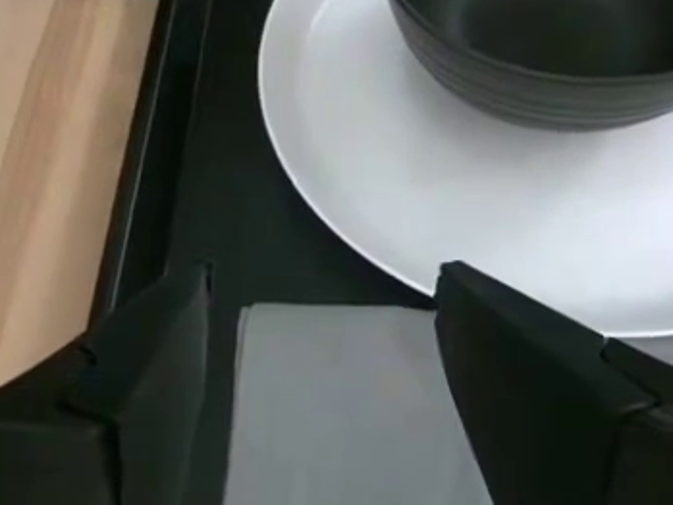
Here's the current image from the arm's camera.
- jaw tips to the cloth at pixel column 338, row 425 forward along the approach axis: 3 in.
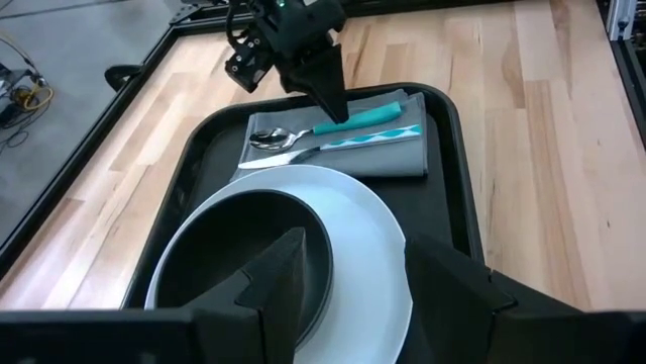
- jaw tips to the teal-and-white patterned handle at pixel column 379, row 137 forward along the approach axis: 11 in.
